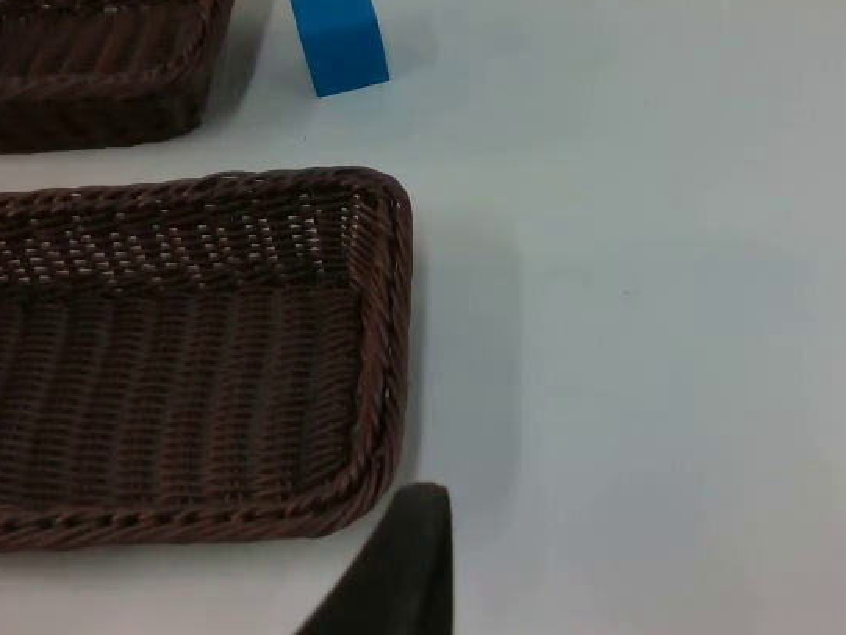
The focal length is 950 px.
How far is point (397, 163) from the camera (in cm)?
57.3
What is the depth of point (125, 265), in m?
0.500
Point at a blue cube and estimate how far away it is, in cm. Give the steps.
Position in the image: (340, 33)
Edges: (302, 45), (379, 26)
Size in pixels = √((379 − 302)² + (45 − 26)²) = 79 px
True size ≈ 4.9 cm
Distance from the camera = focal length × true size / size in pixels = 950 × 4.9 / 79 = 58.9 cm
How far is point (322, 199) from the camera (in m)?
0.476
